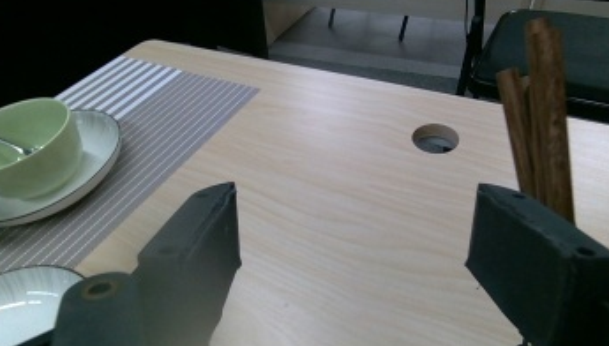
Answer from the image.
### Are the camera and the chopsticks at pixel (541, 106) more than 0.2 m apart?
No.

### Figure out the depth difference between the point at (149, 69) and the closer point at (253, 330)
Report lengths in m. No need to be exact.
0.33 m.

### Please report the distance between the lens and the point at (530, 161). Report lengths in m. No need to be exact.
0.13 m.

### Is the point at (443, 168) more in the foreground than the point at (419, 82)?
Yes.

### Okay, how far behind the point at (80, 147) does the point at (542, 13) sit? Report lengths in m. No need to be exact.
0.56 m.

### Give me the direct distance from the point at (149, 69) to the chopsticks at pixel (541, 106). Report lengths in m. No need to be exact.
0.61 m.

